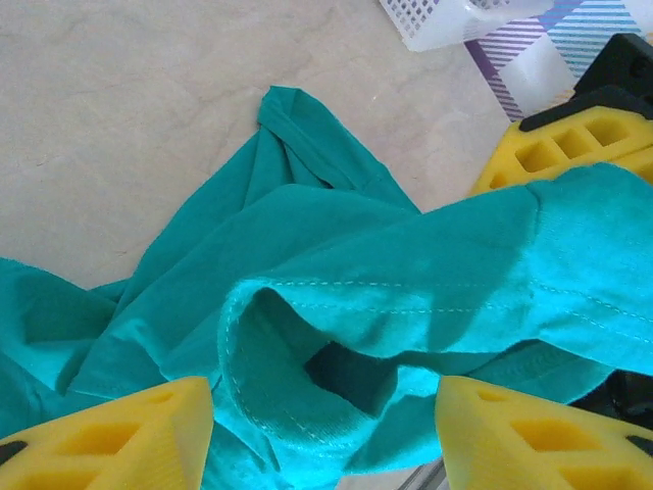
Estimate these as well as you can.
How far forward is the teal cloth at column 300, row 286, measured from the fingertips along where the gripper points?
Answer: I'd say 0.011 m.
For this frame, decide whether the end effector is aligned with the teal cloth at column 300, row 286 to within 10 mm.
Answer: No.
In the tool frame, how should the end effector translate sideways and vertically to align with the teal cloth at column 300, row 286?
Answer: Move the gripper 0.005 m left and 0.023 m up.
